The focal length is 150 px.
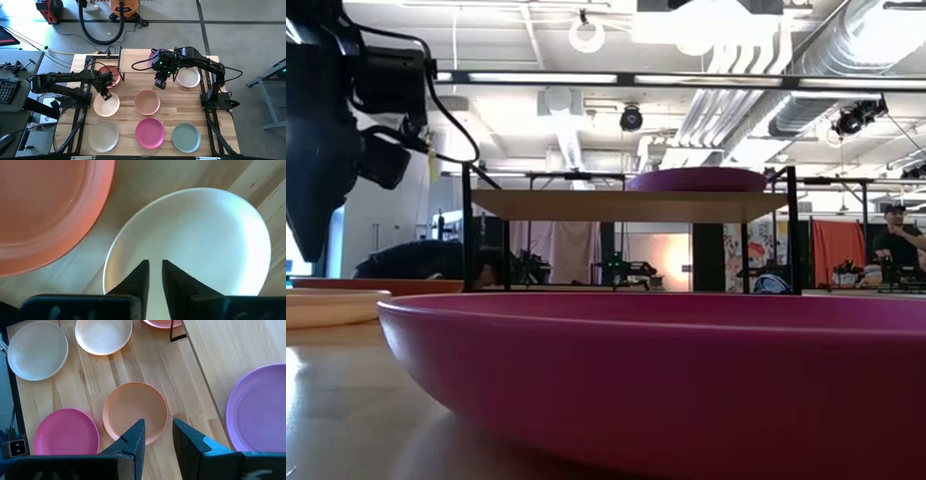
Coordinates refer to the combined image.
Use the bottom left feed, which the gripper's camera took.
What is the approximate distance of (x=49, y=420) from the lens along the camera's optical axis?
1.405ft

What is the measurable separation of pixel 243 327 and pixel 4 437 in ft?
2.191

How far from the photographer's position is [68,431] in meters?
0.437

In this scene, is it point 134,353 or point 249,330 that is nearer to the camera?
point 249,330

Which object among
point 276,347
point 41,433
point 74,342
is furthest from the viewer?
point 74,342

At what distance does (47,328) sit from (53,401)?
9.90 inches

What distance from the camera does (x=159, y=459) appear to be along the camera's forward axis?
0.409 metres

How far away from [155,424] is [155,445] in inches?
2.40

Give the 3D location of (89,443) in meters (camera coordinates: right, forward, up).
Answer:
(-0.166, 0.427, -0.128)

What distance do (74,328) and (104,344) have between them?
0.127 metres

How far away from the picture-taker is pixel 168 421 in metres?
0.421

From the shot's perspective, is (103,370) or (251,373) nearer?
(251,373)

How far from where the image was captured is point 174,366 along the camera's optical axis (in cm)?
44.1

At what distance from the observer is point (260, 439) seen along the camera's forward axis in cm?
25.6

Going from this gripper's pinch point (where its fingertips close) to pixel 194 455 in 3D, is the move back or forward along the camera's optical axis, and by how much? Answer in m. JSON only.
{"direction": "back", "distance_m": 0.041}

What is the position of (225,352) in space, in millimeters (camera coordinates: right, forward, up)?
(158, 286, 95)

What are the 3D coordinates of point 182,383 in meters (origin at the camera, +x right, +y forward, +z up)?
(0.111, 0.432, 0.050)

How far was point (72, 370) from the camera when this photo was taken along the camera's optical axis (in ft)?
1.528

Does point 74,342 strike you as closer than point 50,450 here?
No

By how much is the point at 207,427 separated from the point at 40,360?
570 millimetres

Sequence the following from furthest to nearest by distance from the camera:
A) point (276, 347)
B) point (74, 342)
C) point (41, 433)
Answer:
point (74, 342) > point (41, 433) > point (276, 347)

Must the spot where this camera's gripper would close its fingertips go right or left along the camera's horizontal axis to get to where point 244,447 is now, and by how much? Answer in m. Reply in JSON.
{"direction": "right", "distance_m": 0.164}

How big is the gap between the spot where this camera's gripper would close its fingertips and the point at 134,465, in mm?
53

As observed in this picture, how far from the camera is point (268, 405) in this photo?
0.262 meters

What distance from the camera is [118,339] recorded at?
46.5cm

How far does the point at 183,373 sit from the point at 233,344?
0.538ft

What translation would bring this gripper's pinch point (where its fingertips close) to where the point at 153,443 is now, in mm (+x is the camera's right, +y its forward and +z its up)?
(14, 307, -107)
